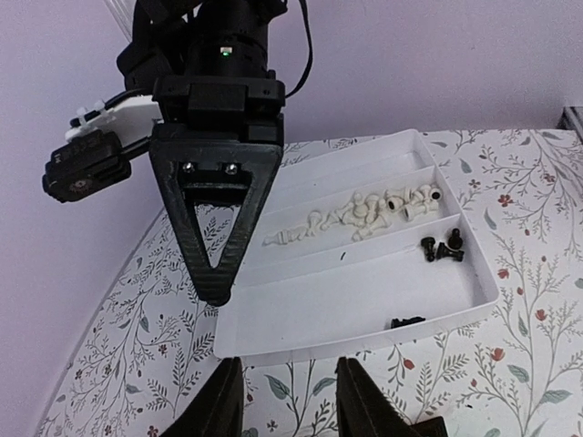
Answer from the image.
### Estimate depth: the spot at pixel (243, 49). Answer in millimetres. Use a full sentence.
The camera's distance to the spot at pixel (243, 49) comes out to 169 mm.

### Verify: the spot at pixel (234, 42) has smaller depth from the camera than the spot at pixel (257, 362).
yes

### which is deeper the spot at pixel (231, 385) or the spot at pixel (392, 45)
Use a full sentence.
Between the spot at pixel (231, 385) and the spot at pixel (392, 45), the more distant from the lens is the spot at pixel (392, 45).

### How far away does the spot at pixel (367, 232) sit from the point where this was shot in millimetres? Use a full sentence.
From the viewpoint of this photo, the spot at pixel (367, 232) is 339 mm away.

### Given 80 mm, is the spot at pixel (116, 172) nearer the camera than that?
no

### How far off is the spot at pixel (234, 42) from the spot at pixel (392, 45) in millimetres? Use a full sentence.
Measured point to point, the spot at pixel (392, 45) and the spot at pixel (234, 42) are 331 mm apart.

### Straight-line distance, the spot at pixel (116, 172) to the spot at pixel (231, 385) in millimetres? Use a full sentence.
The actual distance between the spot at pixel (116, 172) and the spot at pixel (231, 385) is close to 146 mm.

